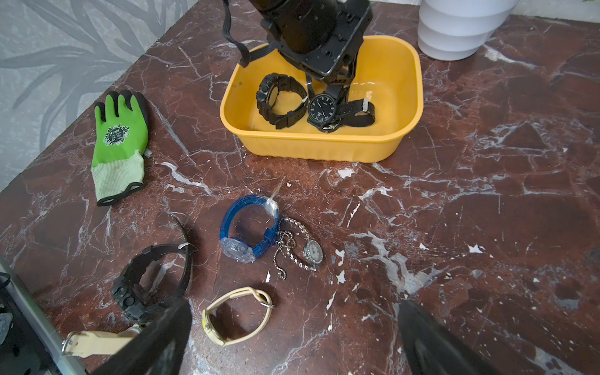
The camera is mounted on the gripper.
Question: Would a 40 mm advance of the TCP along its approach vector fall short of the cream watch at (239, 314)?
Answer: Yes

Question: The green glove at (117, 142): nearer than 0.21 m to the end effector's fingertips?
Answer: No

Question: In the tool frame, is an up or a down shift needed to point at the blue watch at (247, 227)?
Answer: down

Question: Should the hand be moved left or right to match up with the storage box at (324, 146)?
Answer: right

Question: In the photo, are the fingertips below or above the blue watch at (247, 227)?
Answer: Below

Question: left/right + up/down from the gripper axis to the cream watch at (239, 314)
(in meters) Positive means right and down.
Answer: [-0.061, 0.134]

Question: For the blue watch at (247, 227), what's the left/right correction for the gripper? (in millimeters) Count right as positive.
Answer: -61

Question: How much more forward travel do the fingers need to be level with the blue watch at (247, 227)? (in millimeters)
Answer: 163

